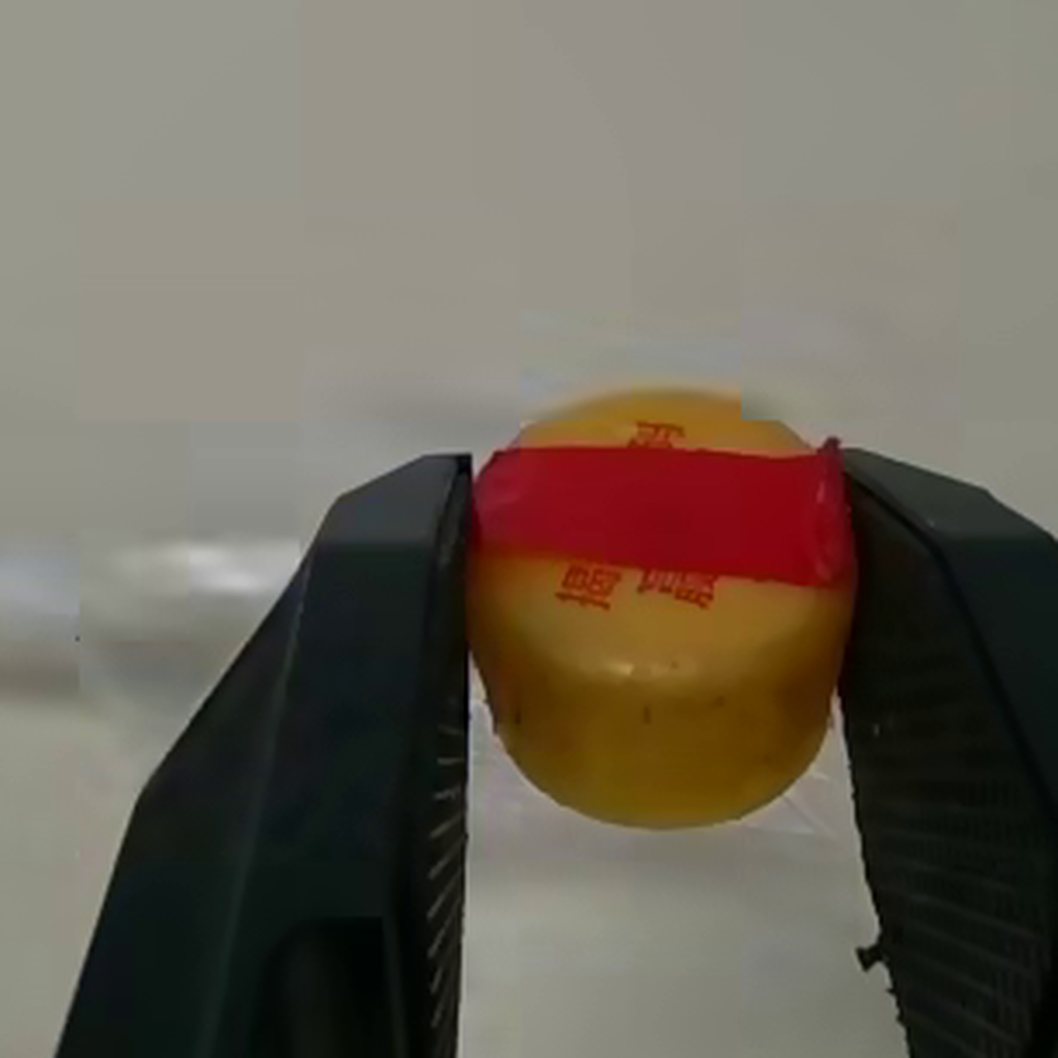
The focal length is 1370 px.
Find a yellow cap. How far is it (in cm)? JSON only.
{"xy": [659, 646], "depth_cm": 8.2}
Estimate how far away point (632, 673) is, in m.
0.082
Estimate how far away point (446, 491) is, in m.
0.088
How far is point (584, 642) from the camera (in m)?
0.083
